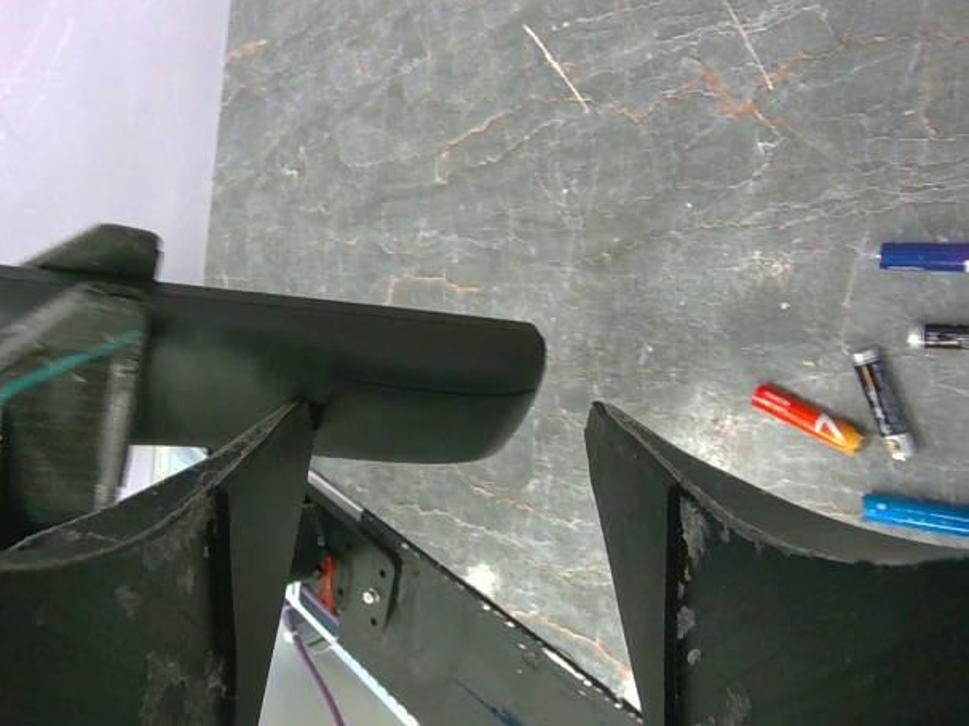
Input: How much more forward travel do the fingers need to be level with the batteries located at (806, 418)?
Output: 5.4 cm
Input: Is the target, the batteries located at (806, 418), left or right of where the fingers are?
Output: Right
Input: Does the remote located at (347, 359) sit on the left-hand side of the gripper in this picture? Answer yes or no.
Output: Yes
